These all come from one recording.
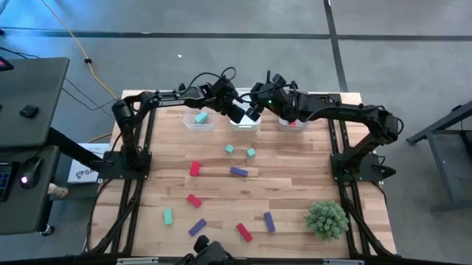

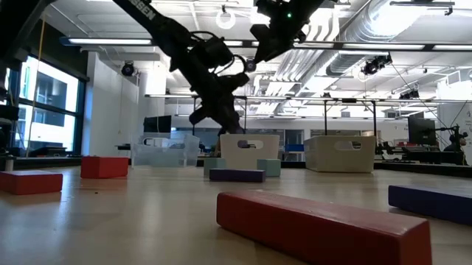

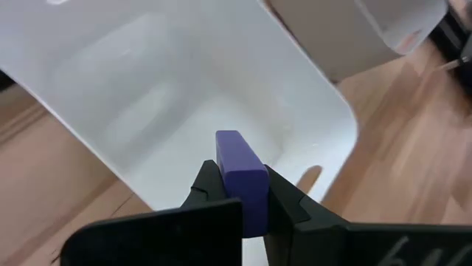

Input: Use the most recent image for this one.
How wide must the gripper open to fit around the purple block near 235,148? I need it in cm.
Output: 1.4 centimeters.
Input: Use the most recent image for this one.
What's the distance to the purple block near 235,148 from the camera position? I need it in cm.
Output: 9.7 centimeters.
